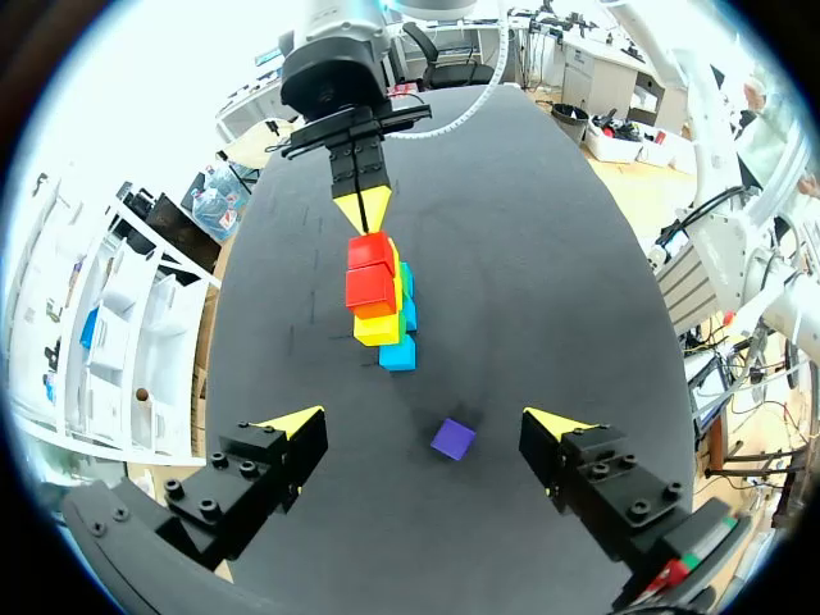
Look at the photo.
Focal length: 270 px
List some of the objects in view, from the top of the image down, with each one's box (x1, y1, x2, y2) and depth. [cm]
1. black trash bin: [551, 104, 589, 145], 117.1 cm
2. white storage box: [584, 122, 642, 163], 121.6 cm
3. plastic water bottle: [205, 164, 247, 211], 142.6 cm
4. plastic water bottle: [191, 187, 238, 241], 141.0 cm
5. blue cube: [400, 261, 414, 299], 29.3 cm
6. blue cube: [402, 297, 418, 332], 27.7 cm
7. yellow cube: [354, 313, 406, 346], 20.5 cm
8. blue cube: [379, 333, 416, 372], 25.6 cm
9. purple cube: [430, 419, 475, 460], 21.9 cm

